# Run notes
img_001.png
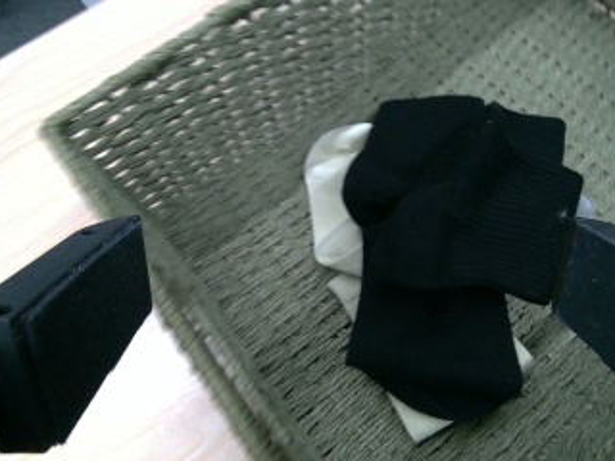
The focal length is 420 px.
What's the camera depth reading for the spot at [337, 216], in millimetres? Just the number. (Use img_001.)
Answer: 273
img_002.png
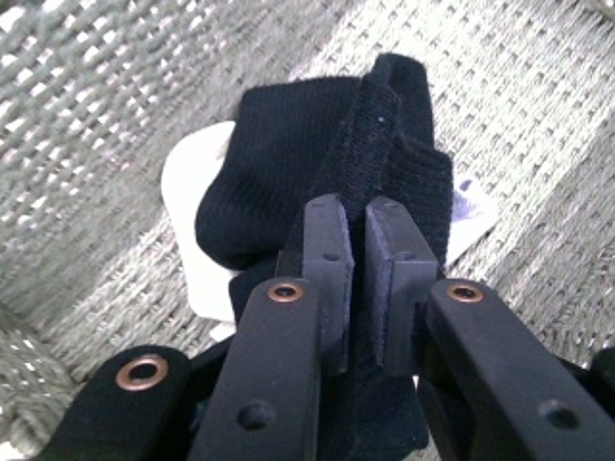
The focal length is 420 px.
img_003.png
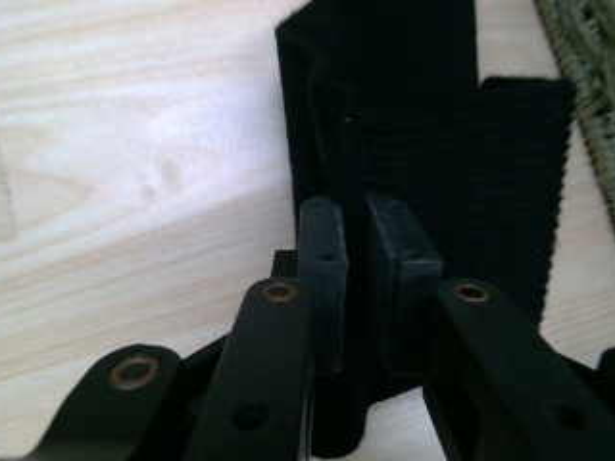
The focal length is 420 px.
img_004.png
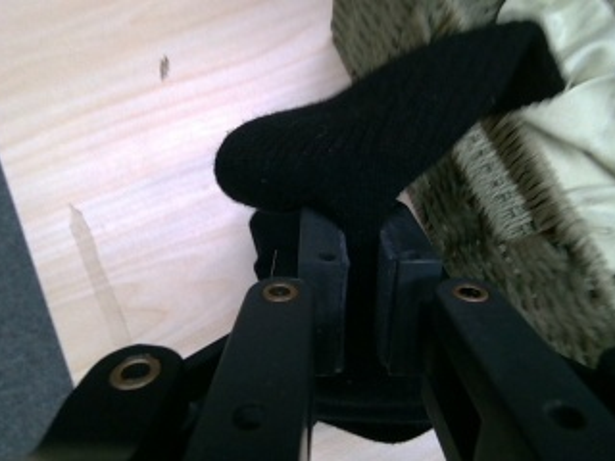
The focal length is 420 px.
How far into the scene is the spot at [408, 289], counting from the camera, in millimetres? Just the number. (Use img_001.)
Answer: 209
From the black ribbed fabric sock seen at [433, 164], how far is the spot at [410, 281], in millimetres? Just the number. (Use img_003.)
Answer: 41
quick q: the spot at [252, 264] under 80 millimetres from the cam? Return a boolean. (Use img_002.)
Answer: false
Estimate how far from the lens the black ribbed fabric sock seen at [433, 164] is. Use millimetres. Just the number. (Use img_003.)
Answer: 106
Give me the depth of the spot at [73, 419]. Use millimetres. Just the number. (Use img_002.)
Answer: 54
